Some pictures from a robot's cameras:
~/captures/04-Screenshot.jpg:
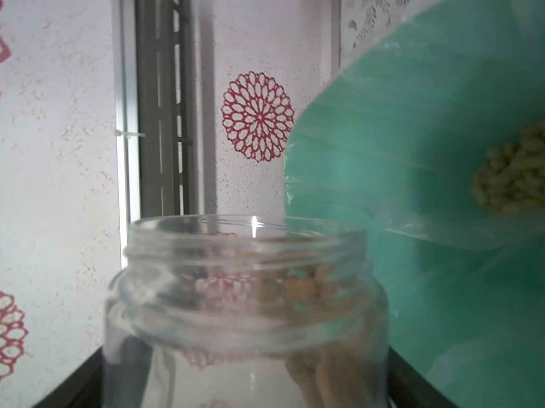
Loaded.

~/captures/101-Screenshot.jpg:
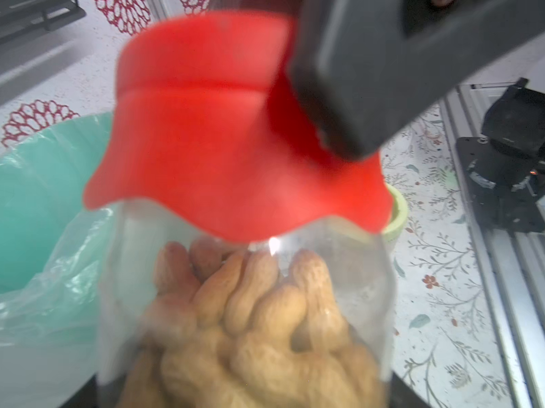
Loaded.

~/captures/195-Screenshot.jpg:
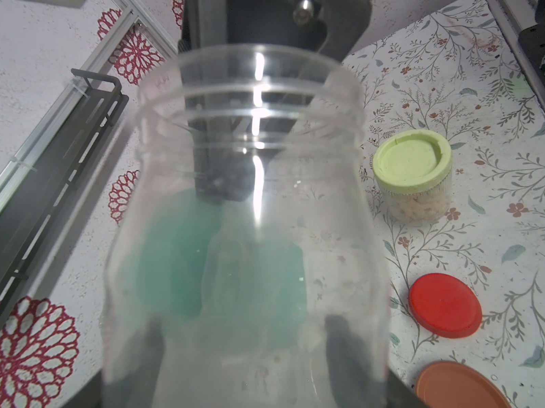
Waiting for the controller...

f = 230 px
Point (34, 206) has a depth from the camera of fourteen inches.
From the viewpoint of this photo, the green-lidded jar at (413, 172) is twelve inches away.
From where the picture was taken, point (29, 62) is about sixteen inches away.
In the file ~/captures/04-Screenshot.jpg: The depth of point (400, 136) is nine inches.
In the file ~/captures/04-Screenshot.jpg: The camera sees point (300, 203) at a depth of nine inches.
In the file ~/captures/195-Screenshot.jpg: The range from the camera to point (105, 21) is twenty-two inches.
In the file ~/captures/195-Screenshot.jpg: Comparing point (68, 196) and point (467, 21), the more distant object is point (467, 21).
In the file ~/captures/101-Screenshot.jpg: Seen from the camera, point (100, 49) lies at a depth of twenty inches.
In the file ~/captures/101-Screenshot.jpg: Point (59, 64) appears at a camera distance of seventeen inches.
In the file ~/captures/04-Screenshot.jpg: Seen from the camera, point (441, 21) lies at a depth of five inches.
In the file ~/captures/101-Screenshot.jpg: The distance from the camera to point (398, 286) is thirteen inches.
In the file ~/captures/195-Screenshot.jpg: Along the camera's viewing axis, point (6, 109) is fifteen inches out.
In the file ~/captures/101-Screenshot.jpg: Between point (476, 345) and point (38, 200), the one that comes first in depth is point (38, 200).
